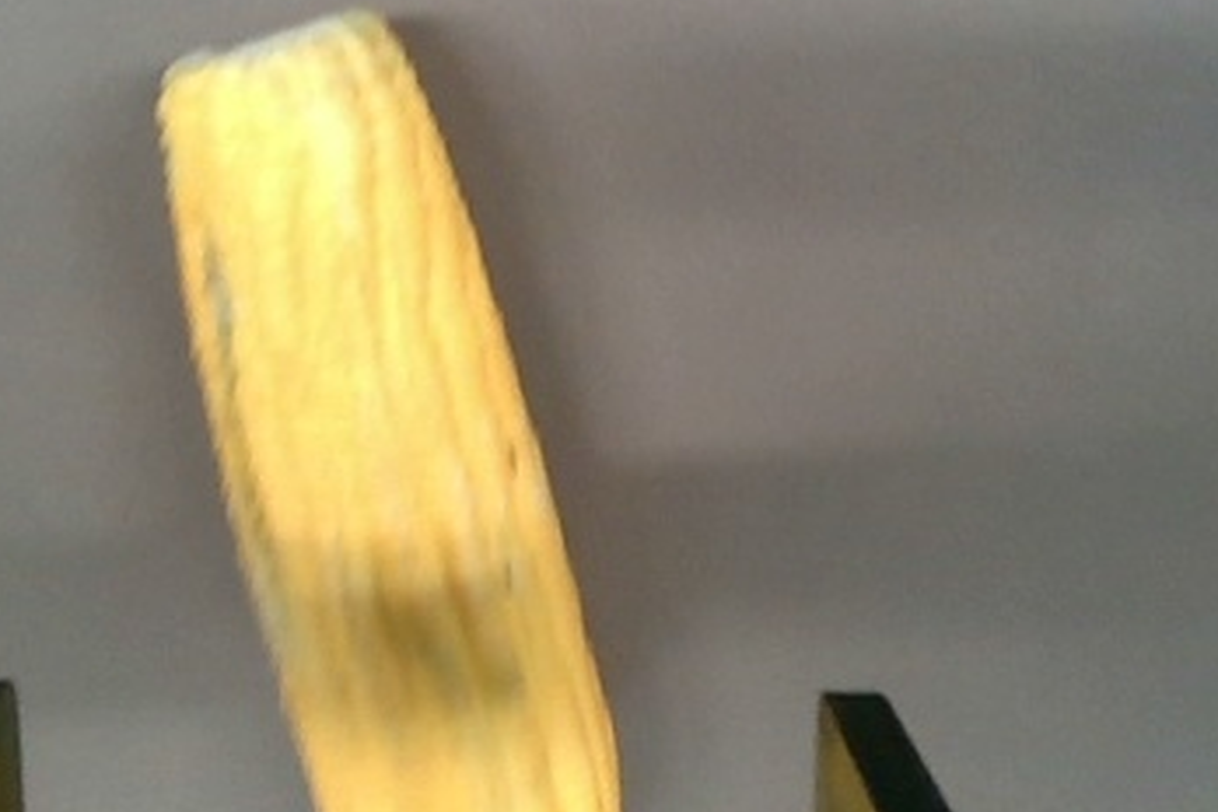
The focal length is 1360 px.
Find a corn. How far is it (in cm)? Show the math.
Pixel: (365, 414)
Endpoints: (238, 547), (539, 468)
Size in pixels = √((539 - 238)² + (547 - 468)²) = 311 px
Actual size ≈ 4.7 cm
Distance from the camera = focal length · actual size / size in pixels = 1360 · 4.7 / 311 = 20.6 cm
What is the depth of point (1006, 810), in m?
0.257
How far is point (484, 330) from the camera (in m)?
0.204
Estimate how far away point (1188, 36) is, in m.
0.220
